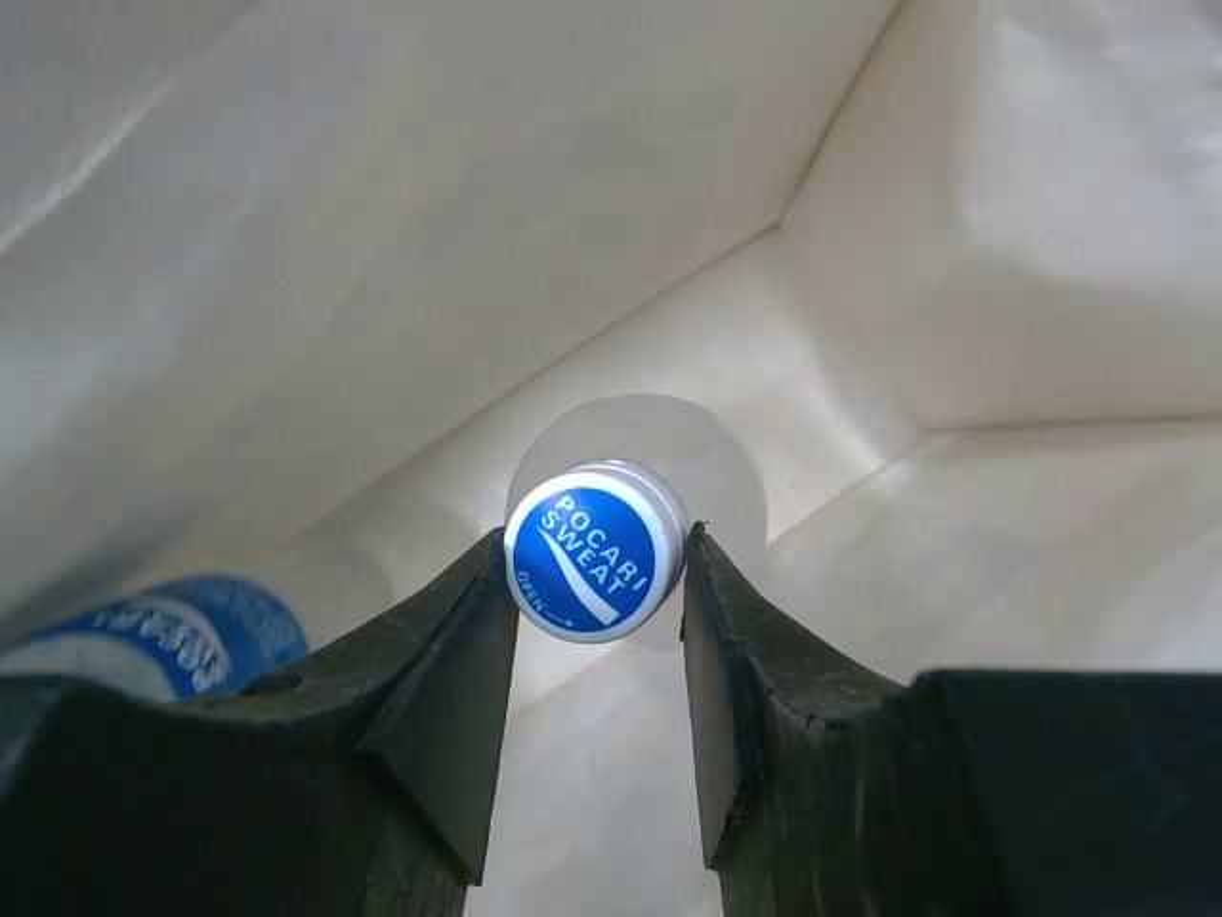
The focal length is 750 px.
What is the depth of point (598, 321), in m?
0.322
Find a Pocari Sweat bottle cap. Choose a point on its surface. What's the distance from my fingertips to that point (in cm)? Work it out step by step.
Where the fingertips would meet: pixel (598, 547), depth ~ 14.9 cm
Pocari Sweat bottle cap: pixel (596, 535), depth ~ 12.6 cm
Forward = object depth - fingertip depth = 12.6 - 14.9 = -2.3 cm
Right of the fingertips ~ 0.0 cm
Down from the fingertips ~ -0.5 cm
Total distance = sqrt(forward**2 + right**2 + down**2) = sqrt((-2.3)**2 + 0.0**2 + (-0.5)**2) = 2.4 cm
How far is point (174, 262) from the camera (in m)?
0.125
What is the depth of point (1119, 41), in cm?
13.0
